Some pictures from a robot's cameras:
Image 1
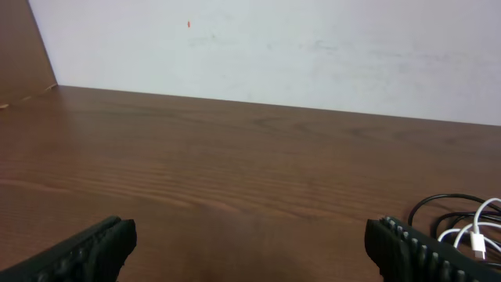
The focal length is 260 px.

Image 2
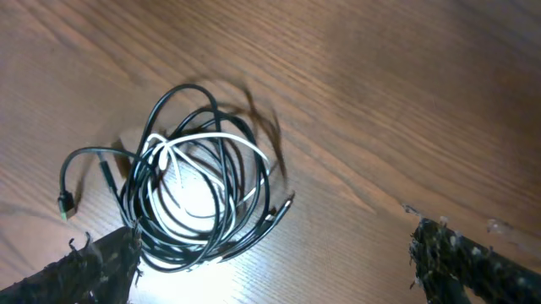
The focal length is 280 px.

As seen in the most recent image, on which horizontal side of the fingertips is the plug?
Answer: left
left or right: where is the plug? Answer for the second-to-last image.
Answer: right
